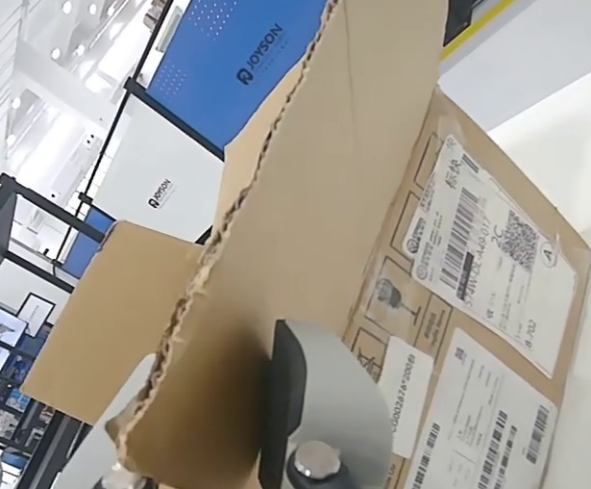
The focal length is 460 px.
Query: Looking at this photo, what's the depth of the spot at pixel (258, 360)? Measure in cm. Leave out the unit.
Result: 10.7
Query: Give me the range from the camera to the spot at pixel (65, 349). Measure in cm. Leave out the unit.
Result: 44.2
Query: Give me the depth of the spot at pixel (580, 258). Measure in cm. Leave out the unit.
Result: 30.9
Query: Work out how much farther the spot at pixel (561, 390) lies from the camera than the spot at pixel (458, 364) does. Measure in cm. Leave out the unit.
Result: 4.6
Query: Which is closest to the camera between the spot at pixel (486, 66) and the spot at pixel (513, 406)?
Result: spot at pixel (513, 406)
Query: what is distance between the spot at pixel (561, 390) and the spot at pixel (258, 360)
Measure in cm. Leave out the unit.
Result: 24.2
